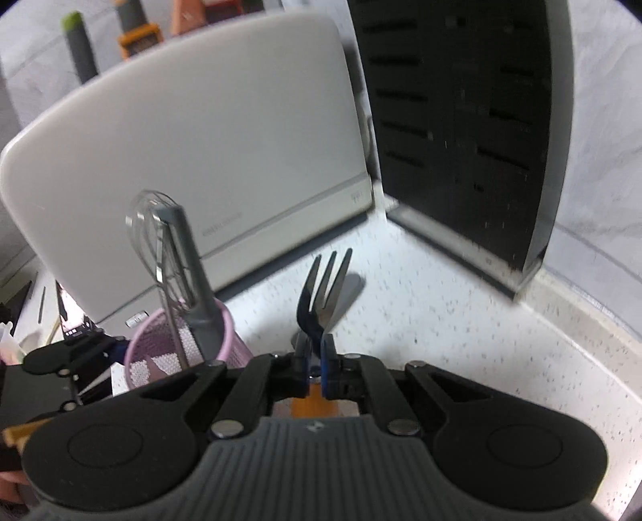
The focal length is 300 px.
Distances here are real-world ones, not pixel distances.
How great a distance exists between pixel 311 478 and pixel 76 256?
29.3 cm

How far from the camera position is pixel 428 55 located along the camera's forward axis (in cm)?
15.0

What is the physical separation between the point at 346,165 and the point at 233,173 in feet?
0.442

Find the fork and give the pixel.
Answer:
[323,291]

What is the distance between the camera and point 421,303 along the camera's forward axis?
0.272 m

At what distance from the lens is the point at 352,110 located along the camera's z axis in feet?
0.982

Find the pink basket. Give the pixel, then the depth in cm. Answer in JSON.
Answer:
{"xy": [141, 353], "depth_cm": 19.1}

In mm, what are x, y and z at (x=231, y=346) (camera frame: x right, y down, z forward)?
(-50, 44, 166)

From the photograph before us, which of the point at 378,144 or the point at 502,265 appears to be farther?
the point at 378,144

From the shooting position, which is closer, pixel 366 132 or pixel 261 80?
pixel 261 80

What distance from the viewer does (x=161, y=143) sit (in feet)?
0.713

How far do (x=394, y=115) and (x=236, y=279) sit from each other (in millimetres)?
241

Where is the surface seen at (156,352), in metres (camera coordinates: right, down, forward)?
(-0.125, 0.065, 0.204)

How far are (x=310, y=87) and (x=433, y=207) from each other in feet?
0.556

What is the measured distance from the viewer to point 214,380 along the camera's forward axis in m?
0.079

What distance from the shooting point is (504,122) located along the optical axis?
135 mm

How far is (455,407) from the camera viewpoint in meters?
0.062

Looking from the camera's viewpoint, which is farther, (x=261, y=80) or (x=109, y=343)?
(x=261, y=80)

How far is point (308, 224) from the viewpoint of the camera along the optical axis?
13.76 inches
